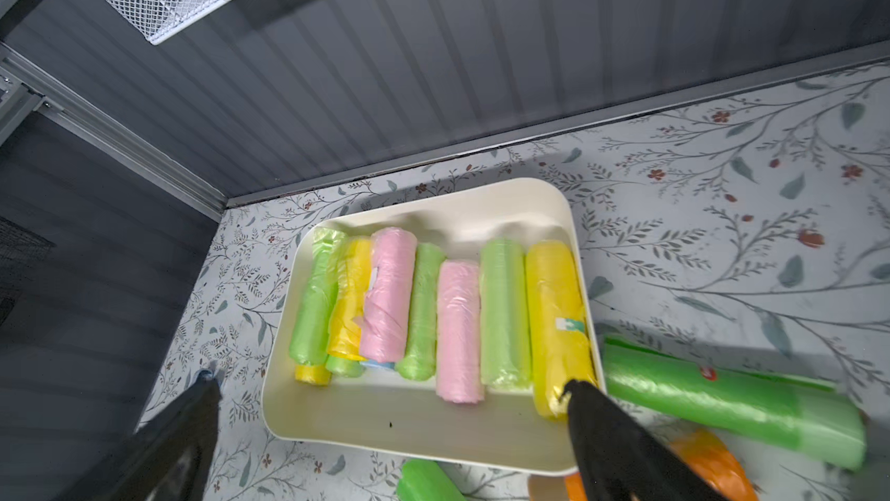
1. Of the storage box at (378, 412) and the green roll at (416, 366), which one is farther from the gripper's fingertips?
the storage box
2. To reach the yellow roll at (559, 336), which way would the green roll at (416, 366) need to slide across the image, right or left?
right
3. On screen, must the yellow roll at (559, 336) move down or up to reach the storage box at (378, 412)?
down
